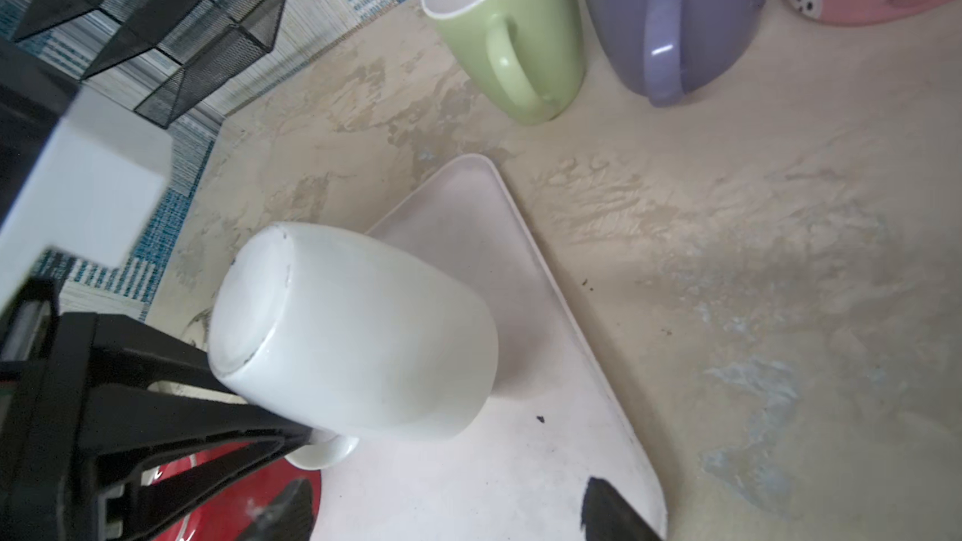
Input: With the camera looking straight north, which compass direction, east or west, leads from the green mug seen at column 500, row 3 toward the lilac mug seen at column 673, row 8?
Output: east
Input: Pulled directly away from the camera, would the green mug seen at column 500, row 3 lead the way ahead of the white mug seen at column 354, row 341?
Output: yes
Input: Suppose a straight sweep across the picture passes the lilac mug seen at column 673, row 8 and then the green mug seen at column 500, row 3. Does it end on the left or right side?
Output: left
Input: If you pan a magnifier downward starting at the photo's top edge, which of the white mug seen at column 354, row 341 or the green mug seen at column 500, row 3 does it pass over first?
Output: the green mug
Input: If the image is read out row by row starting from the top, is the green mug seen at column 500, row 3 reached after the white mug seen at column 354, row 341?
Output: no
